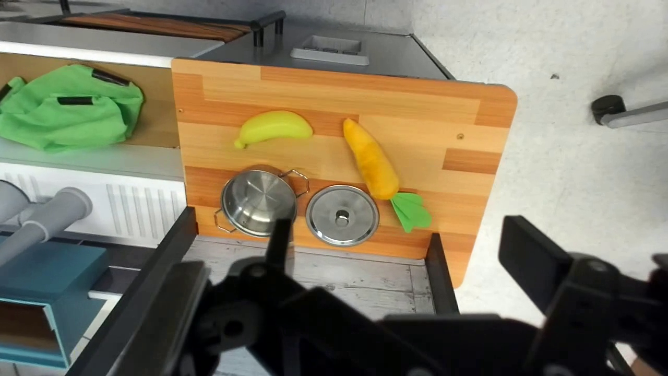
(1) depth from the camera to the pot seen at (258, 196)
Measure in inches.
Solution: It's about 20.2 inches away.
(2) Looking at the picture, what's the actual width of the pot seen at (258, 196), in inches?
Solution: About 3.9 inches, judging by the image.
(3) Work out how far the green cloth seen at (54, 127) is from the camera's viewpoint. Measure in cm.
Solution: Close to 57.0 centimetres.
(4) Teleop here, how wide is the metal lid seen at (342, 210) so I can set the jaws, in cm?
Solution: I'd put it at 9.7 centimetres.
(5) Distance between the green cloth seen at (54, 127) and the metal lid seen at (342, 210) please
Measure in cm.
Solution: I'd say 44.7 centimetres.
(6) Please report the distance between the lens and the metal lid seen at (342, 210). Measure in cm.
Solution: Around 51.0 centimetres.
